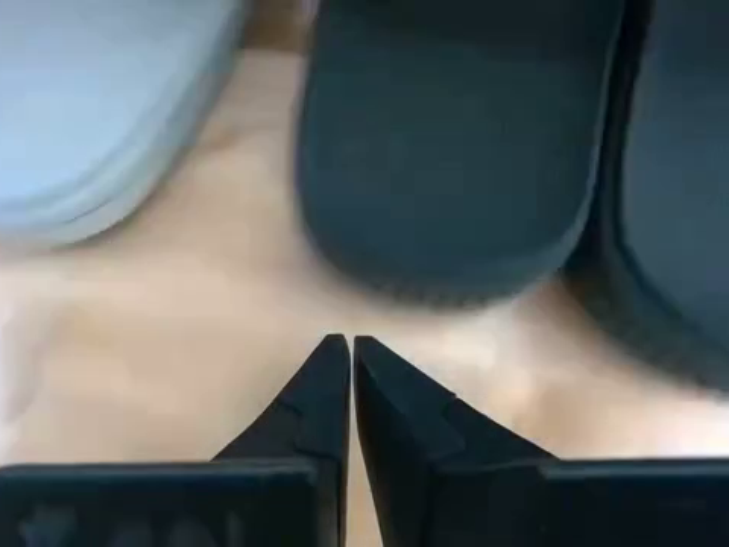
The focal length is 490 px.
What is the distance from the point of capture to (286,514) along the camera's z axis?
0.113ft

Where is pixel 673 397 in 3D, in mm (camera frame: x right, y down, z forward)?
(85, 34, 144)

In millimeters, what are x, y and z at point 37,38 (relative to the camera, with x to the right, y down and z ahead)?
(-88, -63, 123)

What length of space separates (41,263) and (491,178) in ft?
0.416

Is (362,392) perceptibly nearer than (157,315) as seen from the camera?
Yes

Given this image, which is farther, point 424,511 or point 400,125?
point 400,125

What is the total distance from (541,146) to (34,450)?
0.512 ft

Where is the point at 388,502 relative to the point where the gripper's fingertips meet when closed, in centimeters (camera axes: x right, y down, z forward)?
(0.4, 1.8, -3.1)

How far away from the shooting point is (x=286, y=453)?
5.9 centimetres

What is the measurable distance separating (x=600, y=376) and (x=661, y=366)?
0.016m

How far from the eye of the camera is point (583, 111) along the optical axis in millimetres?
136

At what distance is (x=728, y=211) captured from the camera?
0.131m

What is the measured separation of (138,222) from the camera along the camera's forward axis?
0.450ft

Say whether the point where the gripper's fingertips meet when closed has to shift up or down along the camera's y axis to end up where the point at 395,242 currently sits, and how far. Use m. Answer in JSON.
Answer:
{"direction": "up", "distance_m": 0.026}

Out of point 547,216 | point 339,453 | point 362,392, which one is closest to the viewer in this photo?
point 339,453

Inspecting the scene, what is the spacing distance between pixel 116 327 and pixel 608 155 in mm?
139

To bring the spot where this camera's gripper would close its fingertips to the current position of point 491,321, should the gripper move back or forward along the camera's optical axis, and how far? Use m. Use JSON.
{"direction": "forward", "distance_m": 0.033}

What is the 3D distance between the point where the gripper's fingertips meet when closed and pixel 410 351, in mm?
32

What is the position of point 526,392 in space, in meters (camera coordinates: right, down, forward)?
(0.044, 0.033, 0.139)

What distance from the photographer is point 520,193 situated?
12.9 cm

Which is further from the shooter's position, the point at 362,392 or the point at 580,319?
the point at 580,319

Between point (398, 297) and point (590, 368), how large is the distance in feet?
0.185

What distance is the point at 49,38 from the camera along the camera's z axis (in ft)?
0.406

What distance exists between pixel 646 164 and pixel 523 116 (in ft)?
0.107

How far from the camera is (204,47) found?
13.2 centimetres

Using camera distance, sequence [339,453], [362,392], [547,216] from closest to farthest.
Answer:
[339,453] → [362,392] → [547,216]

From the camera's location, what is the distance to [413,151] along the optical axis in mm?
132
